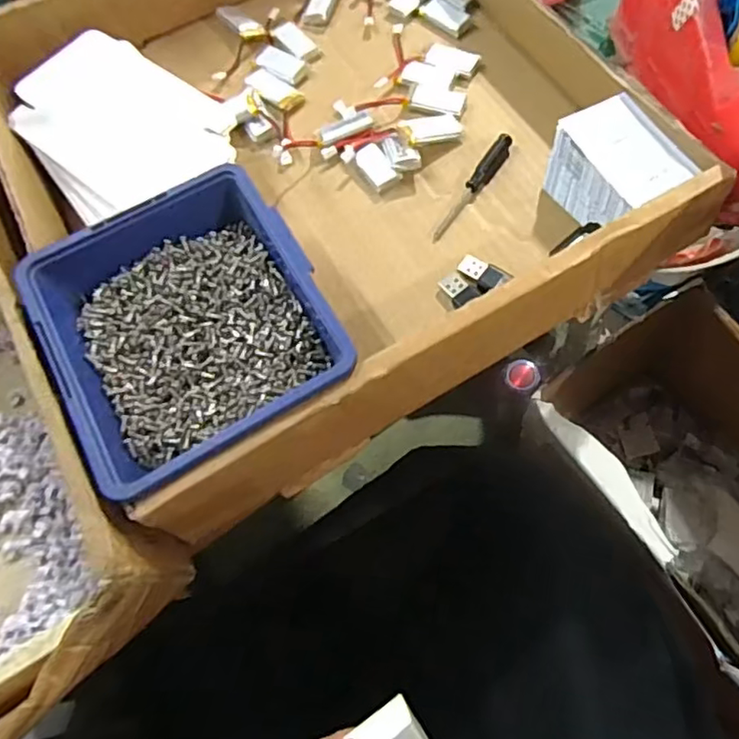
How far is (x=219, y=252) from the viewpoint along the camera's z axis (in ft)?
1.145

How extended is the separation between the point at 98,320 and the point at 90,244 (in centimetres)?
3.9

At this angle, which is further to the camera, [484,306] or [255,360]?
[255,360]

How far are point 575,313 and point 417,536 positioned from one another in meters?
0.376

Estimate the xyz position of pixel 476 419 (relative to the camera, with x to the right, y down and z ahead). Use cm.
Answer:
(20.2, 8.6, 110.7)

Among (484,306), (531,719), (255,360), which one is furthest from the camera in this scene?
(531,719)

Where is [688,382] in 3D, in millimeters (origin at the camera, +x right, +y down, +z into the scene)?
(517, 20, 919)

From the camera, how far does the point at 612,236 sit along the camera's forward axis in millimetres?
294

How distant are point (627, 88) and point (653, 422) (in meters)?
0.726

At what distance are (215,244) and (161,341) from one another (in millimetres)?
60

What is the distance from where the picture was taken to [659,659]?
1.453 feet

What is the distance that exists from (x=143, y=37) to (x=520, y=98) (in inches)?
11.49

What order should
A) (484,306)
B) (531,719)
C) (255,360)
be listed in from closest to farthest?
(484,306) → (255,360) → (531,719)

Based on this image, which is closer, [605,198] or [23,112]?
[605,198]

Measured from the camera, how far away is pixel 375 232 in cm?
38.9

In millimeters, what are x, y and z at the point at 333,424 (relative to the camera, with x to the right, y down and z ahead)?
(-14, 25, 305)

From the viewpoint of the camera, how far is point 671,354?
3.047 feet

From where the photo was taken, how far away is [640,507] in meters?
0.643

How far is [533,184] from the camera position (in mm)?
378

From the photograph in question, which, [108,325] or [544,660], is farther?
[544,660]

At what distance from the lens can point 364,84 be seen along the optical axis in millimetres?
431

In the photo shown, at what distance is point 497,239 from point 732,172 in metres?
0.138

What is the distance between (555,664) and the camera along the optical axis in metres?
0.409
